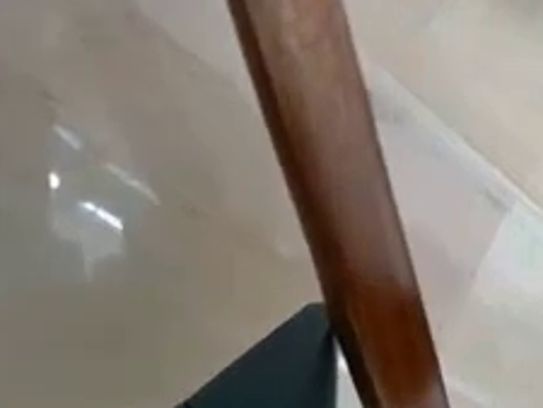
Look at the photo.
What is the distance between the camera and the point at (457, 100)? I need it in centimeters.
Roughly 13.8 centimeters from the viewpoint.
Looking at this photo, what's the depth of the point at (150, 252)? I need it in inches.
4.7 inches from the camera.
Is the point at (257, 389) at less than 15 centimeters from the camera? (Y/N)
Y
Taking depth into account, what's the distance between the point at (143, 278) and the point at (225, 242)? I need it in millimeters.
Somewhere around 13 millimeters.
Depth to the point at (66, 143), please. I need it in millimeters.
Somewhere near 113 millimeters.
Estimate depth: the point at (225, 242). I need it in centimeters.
That's 12.2 centimeters.
